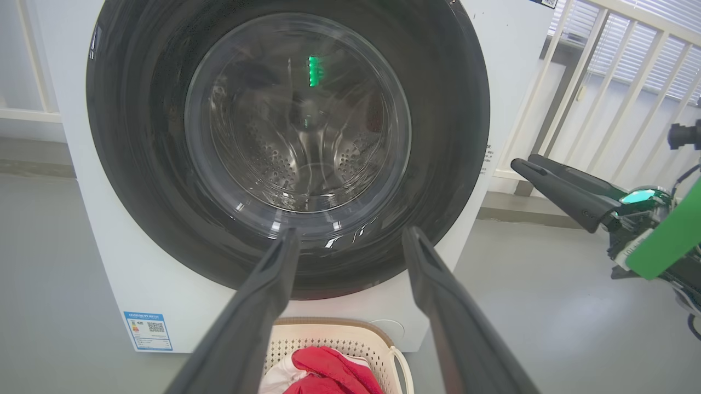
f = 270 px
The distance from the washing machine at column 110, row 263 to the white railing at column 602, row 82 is 215.6 centimetres.
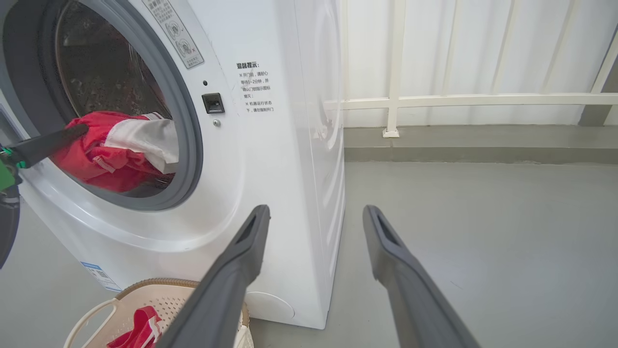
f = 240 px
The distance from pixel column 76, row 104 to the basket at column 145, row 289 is 38.9 centimetres.
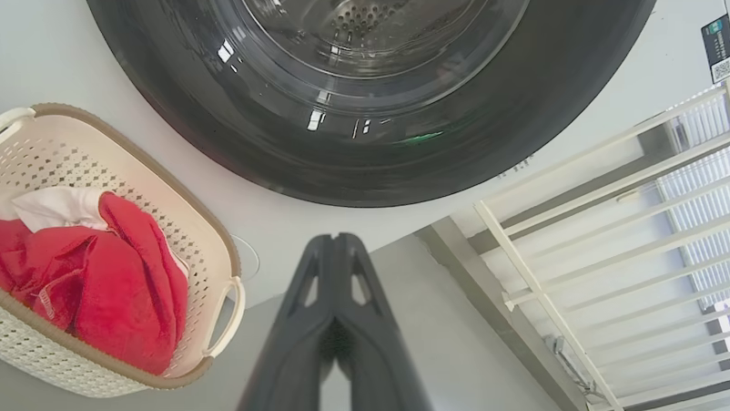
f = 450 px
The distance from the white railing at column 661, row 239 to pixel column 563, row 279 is 41.9 centimetres.
